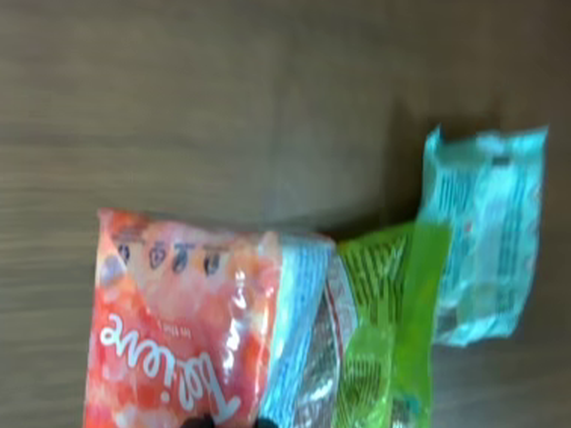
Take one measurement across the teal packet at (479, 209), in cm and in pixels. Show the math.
Real size ≈ 12.3 cm
Edge pixels: (470, 342), (485, 134)
Size in the image = √((485 - 470)² + (342 - 134)²) = 209 px
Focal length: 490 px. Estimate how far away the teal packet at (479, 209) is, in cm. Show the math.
Distance from the camera = focal length · real size / size in the image = 490 · 12.3 / 209 = 28.8 cm
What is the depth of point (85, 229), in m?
0.217
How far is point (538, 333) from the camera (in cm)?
36.0
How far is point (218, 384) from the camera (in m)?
0.090
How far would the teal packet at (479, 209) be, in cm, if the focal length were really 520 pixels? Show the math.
Distance from the camera = focal length · real size / size in the image = 520 · 12.3 / 209 = 30.6 cm
